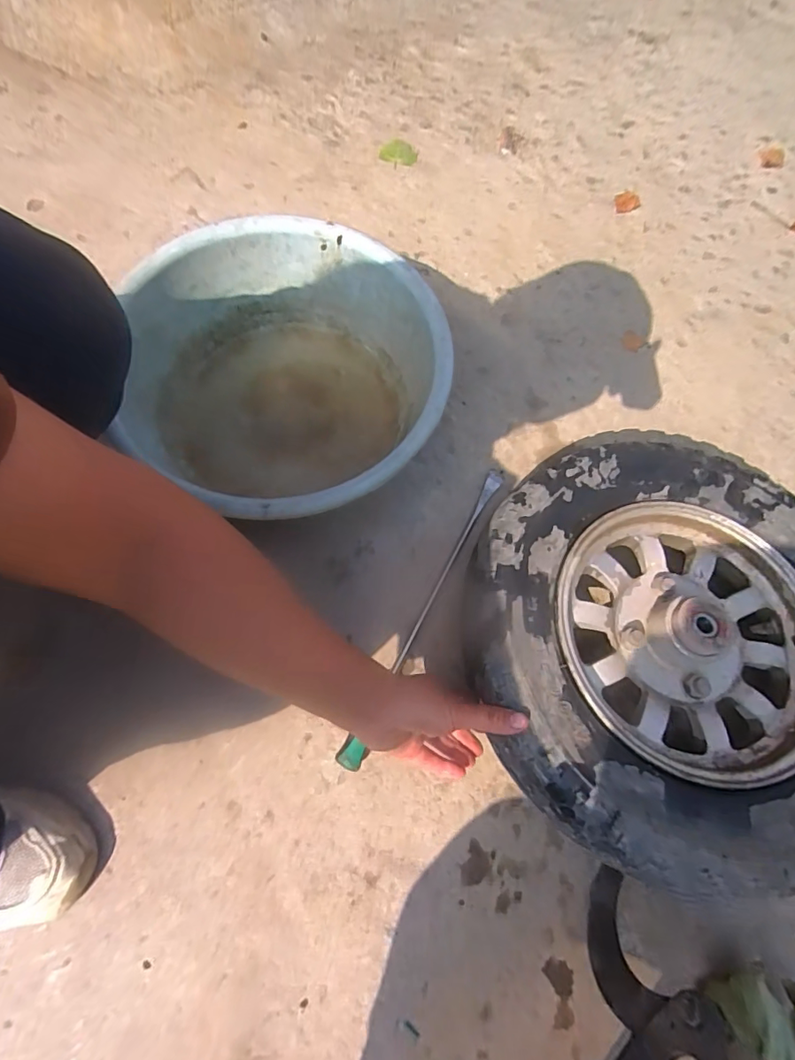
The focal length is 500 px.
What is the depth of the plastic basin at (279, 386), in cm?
58.7
